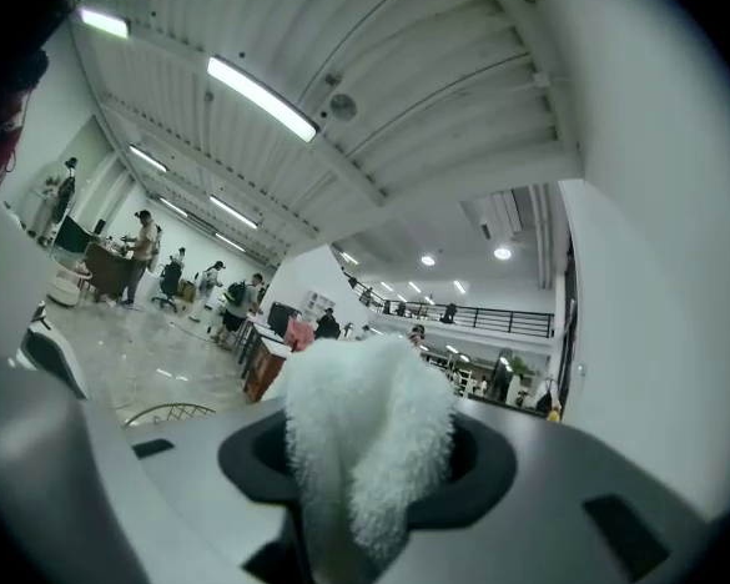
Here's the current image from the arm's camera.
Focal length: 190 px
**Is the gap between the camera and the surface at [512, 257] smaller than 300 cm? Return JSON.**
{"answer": false}

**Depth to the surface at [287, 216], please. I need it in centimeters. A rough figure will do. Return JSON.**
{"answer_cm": 326}

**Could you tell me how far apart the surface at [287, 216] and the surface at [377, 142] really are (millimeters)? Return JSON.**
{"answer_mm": 2331}

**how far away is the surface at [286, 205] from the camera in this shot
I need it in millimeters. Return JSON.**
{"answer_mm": 3087}

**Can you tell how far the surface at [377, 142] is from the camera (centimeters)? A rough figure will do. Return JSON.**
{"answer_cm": 153}

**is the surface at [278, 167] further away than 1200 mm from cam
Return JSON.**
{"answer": true}

